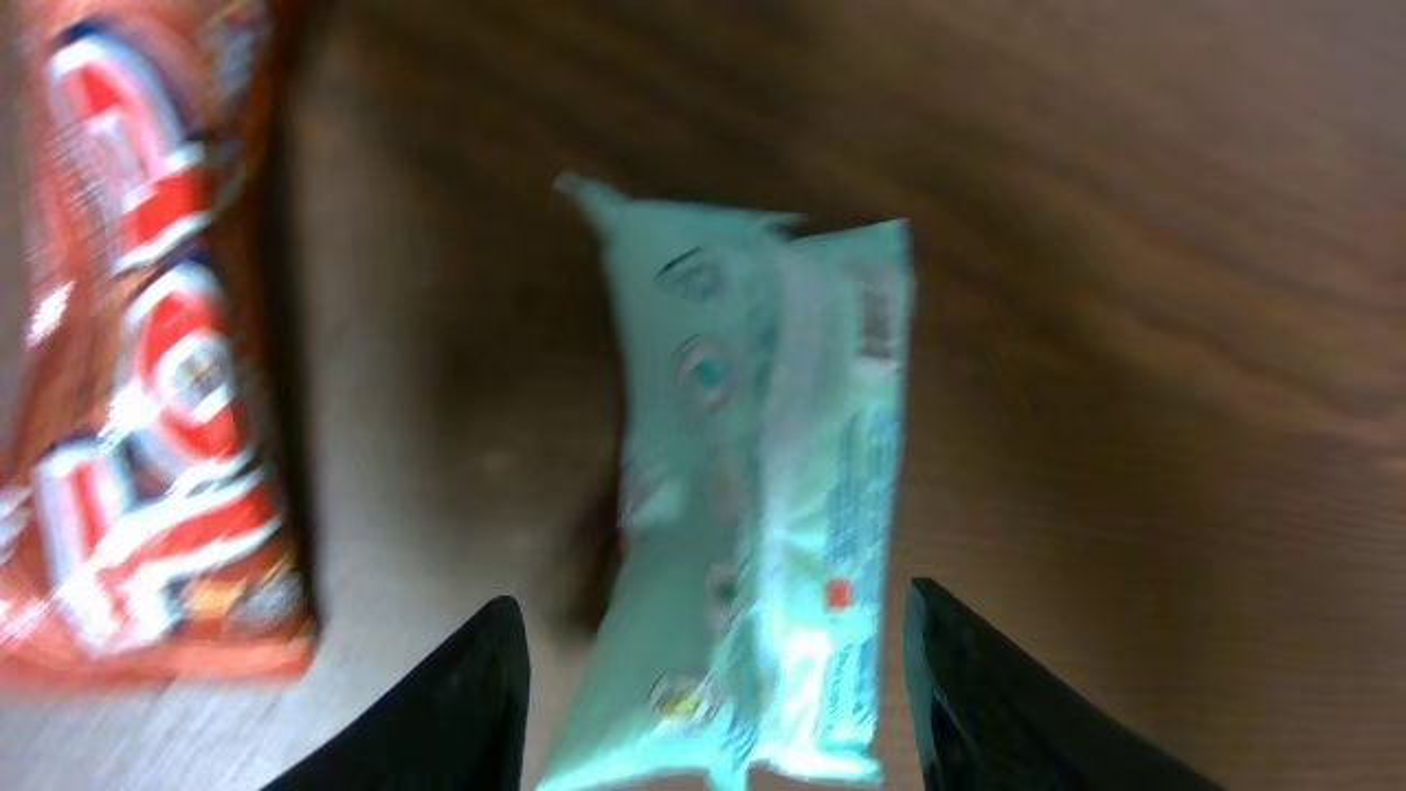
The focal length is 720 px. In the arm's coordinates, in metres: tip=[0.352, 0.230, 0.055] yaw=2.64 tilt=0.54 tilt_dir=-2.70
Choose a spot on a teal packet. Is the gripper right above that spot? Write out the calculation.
Teal packet: pixel (730, 682)
Spot straight below the gripper: (639, 594)
Gap right in the picture ~ 0.013 m
Gap up in the picture ~ -0.013 m
Picture right, in the arm's axes = (cos(yaw), sin(yaw)) = (cos(2.64), sin(2.64)) = (-0.877, 0.481)
Picture up, in the arm's axes = (-sin(yaw), cos(yaw)) = (-0.481, -0.877)
Move = gap right * picture right + gap up * picture up = 0.013 * (-0.877, 0.481) + (-0.013) * (-0.481, -0.877) = (-0.005, 0.018) m
New position = tip + move = (0.352, 0.230) + (-0.005, 0.018) = (0.347, 0.248) m
Length of the move = sqrt((-0.005)**2 + 0.018**2) = 0.019 m
Lined up (within 0.02 m)? 0.019 < 0.02, so yes
